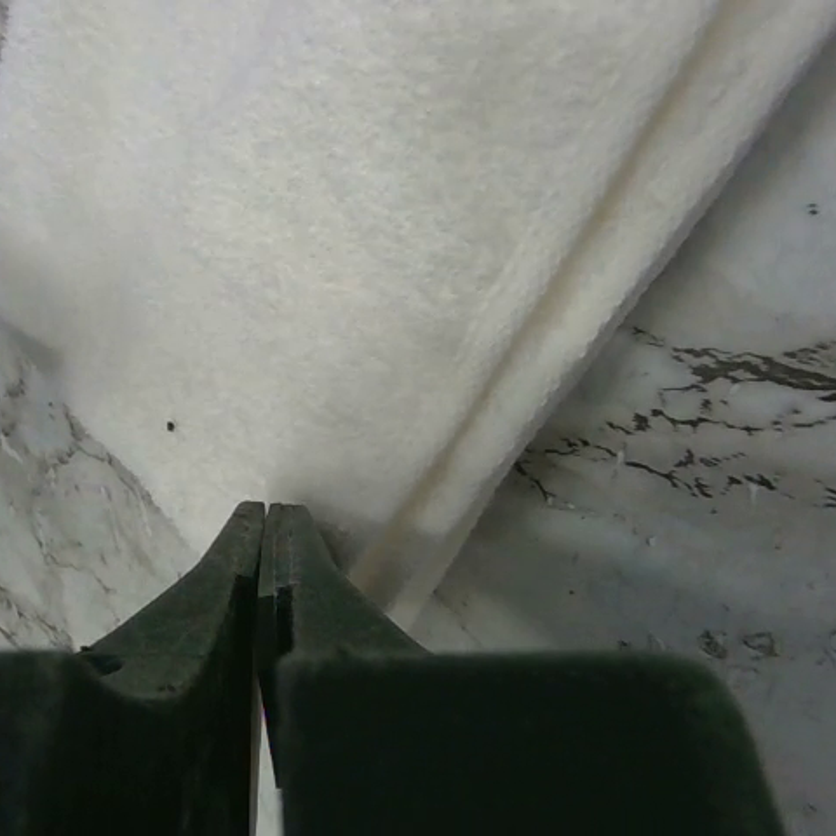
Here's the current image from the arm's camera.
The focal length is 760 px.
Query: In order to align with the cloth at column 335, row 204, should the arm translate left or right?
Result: right
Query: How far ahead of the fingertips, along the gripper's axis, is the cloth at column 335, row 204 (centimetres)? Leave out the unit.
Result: 3.1
